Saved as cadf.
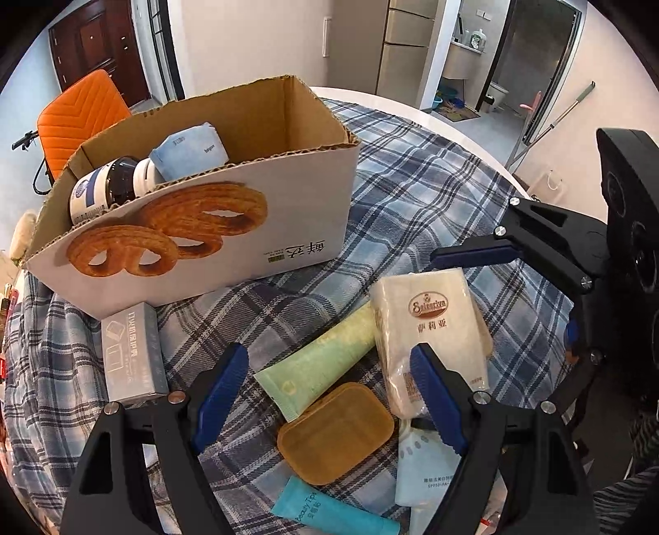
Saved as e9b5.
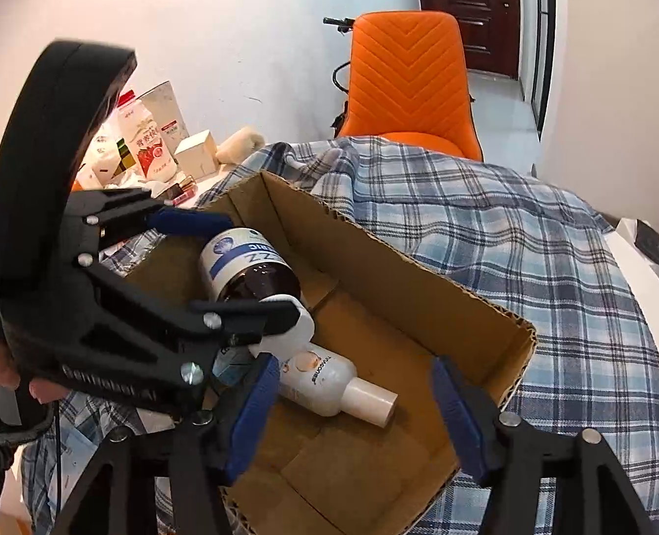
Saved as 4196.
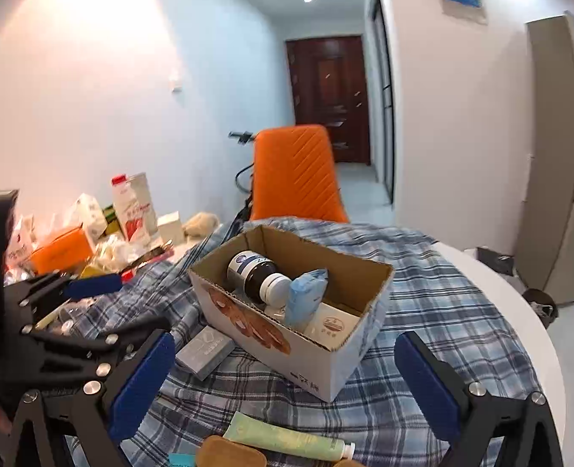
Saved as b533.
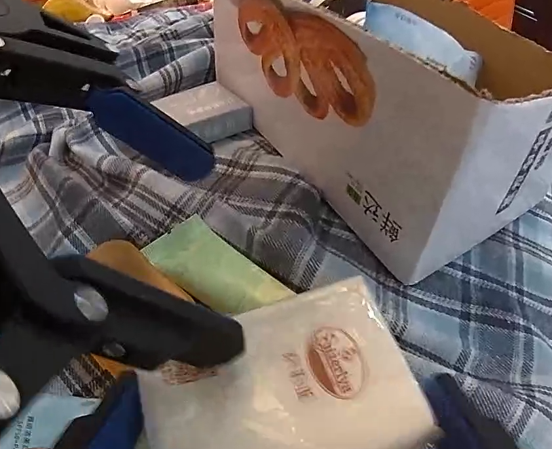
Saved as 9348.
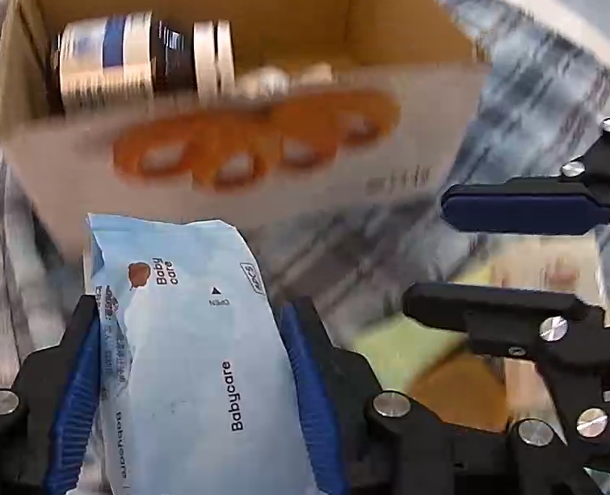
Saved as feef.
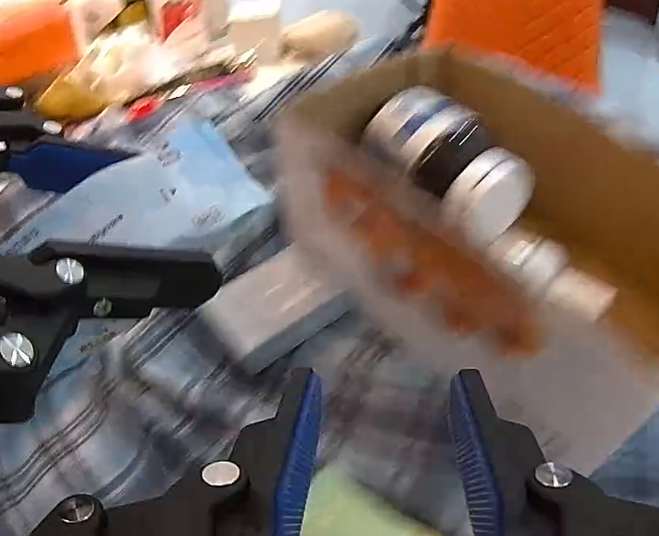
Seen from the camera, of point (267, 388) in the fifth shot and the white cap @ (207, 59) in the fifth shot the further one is the white cap @ (207, 59) in the fifth shot.
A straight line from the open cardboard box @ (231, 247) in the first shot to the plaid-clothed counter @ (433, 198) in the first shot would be 7.6 inches long.
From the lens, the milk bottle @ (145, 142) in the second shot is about 16.6 inches away.
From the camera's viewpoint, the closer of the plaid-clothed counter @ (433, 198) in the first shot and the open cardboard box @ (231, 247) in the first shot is the open cardboard box.
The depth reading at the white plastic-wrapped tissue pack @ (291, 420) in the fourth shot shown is 3.6 inches.
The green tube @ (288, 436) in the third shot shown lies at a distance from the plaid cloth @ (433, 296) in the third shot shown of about 11.3 inches.
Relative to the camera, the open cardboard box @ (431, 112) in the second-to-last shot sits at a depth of 8.3 inches.
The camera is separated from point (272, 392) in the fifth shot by 4.0 inches.
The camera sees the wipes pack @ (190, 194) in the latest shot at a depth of 5.6 inches.
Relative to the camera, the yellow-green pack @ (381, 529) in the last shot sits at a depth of 6.6 inches.
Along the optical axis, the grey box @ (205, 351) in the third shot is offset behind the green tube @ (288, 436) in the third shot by 3.7 inches.
